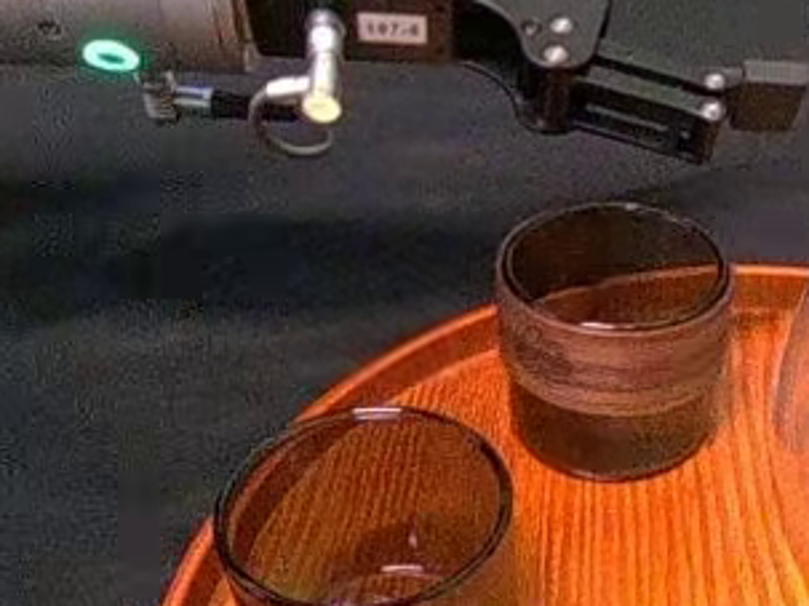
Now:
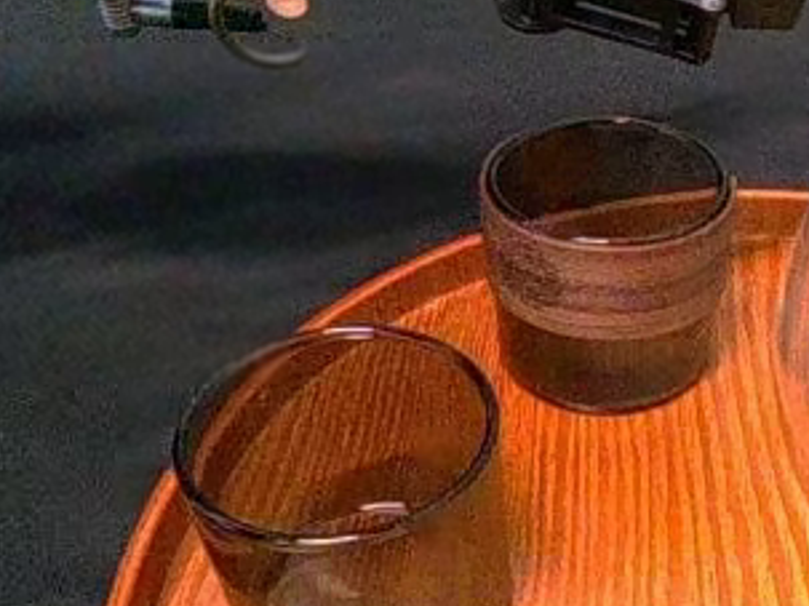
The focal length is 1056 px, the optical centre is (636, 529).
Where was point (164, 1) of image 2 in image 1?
[203, 93]
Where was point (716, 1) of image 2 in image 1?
[717, 110]
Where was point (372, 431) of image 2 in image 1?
[392, 499]
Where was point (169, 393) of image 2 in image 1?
[198, 454]
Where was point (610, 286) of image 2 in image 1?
[615, 368]
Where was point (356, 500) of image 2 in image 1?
[375, 562]
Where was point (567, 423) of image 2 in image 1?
[573, 489]
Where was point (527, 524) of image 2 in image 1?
[534, 586]
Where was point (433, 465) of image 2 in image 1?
[447, 530]
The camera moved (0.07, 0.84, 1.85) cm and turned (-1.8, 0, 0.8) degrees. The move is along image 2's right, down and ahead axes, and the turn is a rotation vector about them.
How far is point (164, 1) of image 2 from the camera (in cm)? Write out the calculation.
Same point in image 1: (203, 93)
Lens distortion: small
Without the rotation = (203, 93) rotated by (1.8, 0, -0.8) degrees = (191, 60)
Disparity in y = 60 - 1 = 59 px
Pixels from centre = 60 - 529 = -469 px
Depth = (focal length * move down - pixels from centre * move ahead) / disparity = (1056 * 0.84 - (-469) * 1.85) / 59 = (887.04 - (-867.65)) / 59 = 1754.69 / 59 = 29.7 cm
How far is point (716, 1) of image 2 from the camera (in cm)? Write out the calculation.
Same point in image 1: (717, 110)
Lens distortion: small
Without the rotation = (717, 110) rotated by (1.8, 0, -0.8) degrees = (712, 70)
Disparity in y = 70 - 1 = 69 px
Pixels from centre = 70 - 529 = -459 px
Depth = (focal length * move down - pixels from centre * move ahead) / disparity = (1056 * 0.84 - (-459) * 1.85) / 69 = (887.04 - (-849.15)) / 69 = 1736.19 / 69 = 25.2 cm
